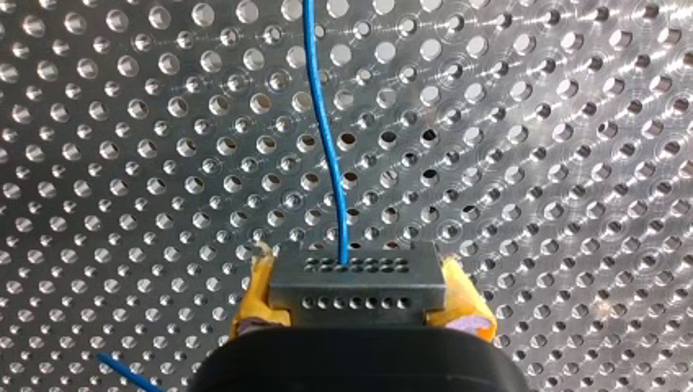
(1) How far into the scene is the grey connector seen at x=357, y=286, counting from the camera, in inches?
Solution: Depth: 4.5 in.
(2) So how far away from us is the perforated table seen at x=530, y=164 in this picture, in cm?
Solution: Close to 23.8 cm.
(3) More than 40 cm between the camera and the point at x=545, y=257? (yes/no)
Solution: No.
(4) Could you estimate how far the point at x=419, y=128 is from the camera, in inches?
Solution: Depth: 9.2 in.
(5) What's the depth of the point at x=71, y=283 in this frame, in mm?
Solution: It's about 286 mm away.
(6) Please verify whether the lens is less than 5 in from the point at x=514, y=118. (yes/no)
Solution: No.
